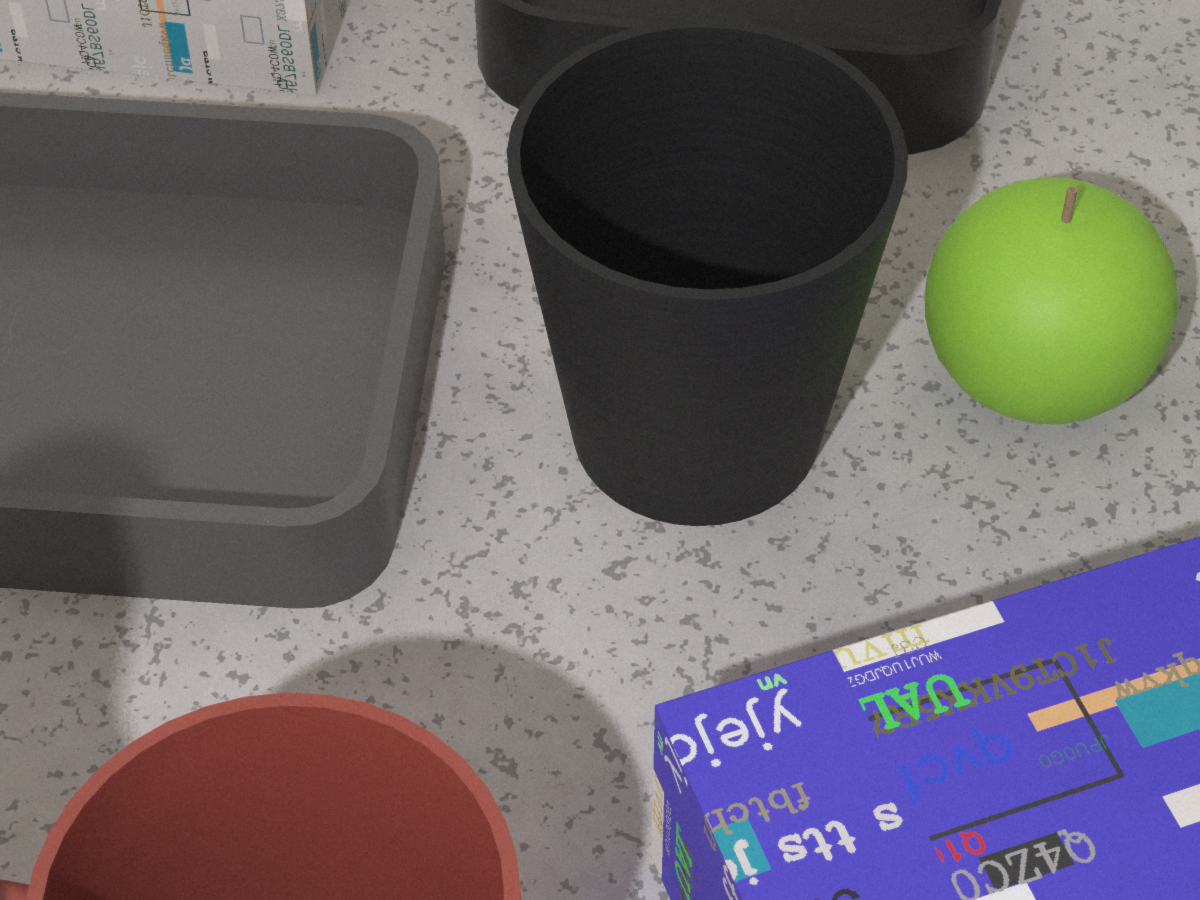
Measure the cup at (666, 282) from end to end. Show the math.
True size ≈ 12.1 cm
Edge pixels: (599, 487), (751, 24)
Size in the image = √((751 - 599)² + (487 - 24)²) = 487 px
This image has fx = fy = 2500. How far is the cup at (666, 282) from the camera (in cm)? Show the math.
Depth = focal length · true size / size in the image = 2500 · 12.1 / 487 = 62.1 cm
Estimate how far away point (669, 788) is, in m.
0.53
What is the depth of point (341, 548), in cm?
59.5
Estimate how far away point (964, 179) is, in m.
0.70
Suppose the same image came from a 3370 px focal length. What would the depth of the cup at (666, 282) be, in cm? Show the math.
Depth = focal length · true size / size in the image = 3370 · 12.1 / 487 = 83.7 cm
